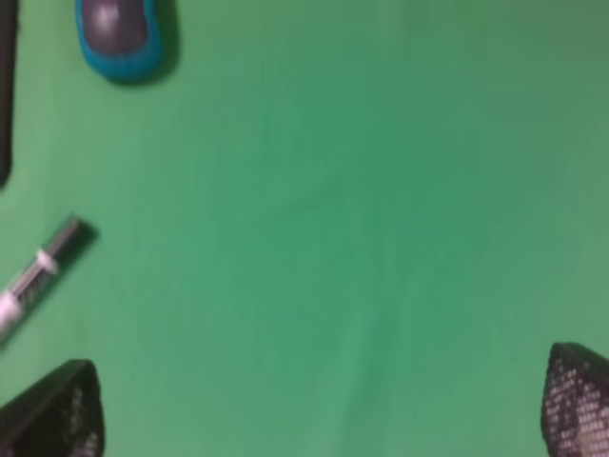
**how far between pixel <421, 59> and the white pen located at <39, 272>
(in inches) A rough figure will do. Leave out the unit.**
12

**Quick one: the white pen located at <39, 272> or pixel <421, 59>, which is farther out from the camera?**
pixel <421, 59>

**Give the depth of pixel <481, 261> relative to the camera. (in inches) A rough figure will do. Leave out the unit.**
16

